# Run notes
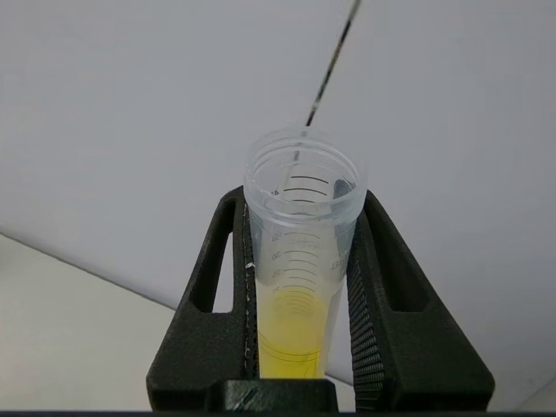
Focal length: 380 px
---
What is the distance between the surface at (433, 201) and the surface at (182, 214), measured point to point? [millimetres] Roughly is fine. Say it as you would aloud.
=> Two hundred eighty-three millimetres.
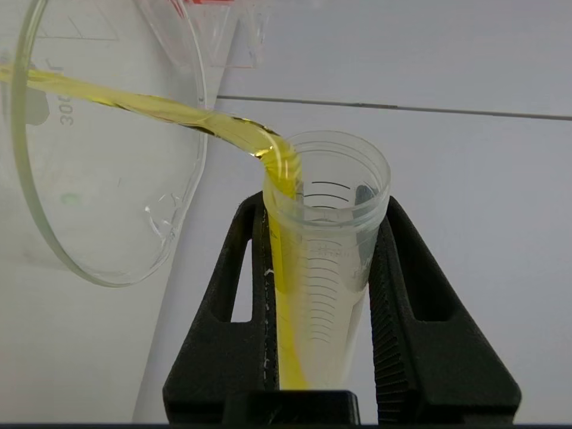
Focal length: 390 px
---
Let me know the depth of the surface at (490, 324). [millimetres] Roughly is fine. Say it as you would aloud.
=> Three hundred twenty-four millimetres.
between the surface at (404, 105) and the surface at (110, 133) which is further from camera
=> The surface at (404, 105).
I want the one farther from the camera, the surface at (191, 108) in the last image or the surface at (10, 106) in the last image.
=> The surface at (191, 108) in the last image.
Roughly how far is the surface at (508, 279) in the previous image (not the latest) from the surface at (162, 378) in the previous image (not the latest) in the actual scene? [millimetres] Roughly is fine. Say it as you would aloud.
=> Four hundred forty millimetres.
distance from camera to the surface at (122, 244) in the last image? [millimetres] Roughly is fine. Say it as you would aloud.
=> Two hundred seventy-eight millimetres.
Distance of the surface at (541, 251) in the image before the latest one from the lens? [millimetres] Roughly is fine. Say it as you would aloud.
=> Three hundred ninety millimetres.
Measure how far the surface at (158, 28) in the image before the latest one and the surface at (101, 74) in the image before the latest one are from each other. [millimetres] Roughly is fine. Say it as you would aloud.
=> Eighty-five millimetres.
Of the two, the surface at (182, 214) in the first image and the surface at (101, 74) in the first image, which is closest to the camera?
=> The surface at (101, 74) in the first image.
